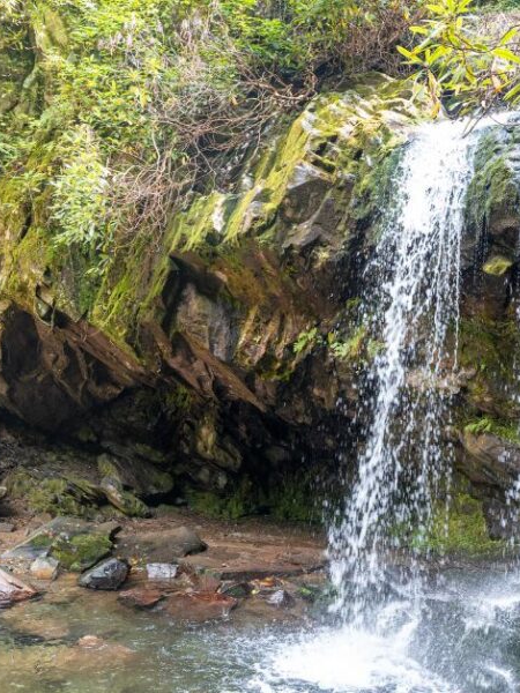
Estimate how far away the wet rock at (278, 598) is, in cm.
643.4
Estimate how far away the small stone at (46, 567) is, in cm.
714.8
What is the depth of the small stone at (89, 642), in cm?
539.5
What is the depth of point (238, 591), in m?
6.652
